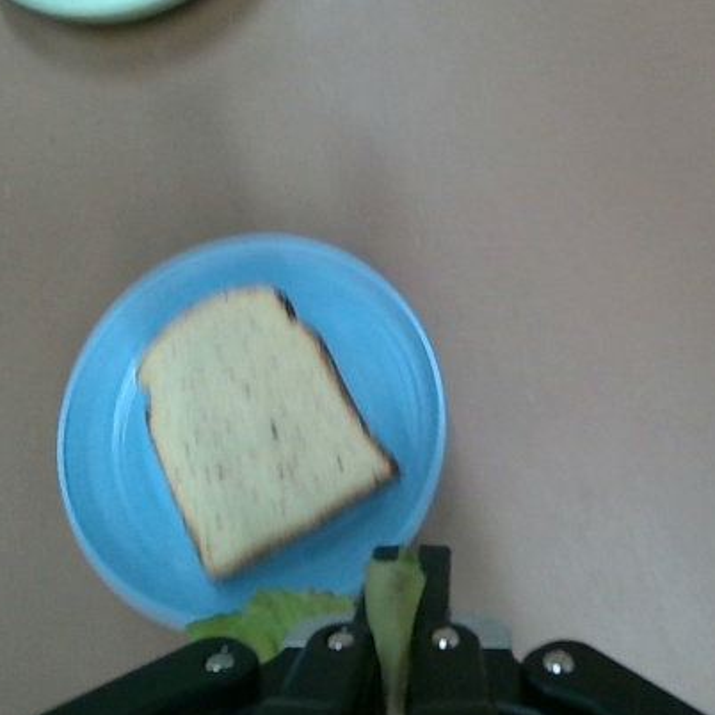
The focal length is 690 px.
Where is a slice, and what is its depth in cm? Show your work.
Location: (262, 427)
Opposite edges: (179, 316), (307, 530)
Span in pixels = √((307 − 179)² + (530 − 316)²) = 249 px
Actual span ≈ 13.0 cm
Depth = focal length × actual span / span in pixels = 690 × 13.0 / 249 = 36.0 cm
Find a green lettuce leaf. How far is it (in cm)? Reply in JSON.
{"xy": [393, 594], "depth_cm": 13.3}
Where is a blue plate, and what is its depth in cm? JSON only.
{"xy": [109, 465], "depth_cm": 34.7}
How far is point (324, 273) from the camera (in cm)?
36.7
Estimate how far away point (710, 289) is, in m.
0.375
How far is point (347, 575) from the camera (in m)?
0.328
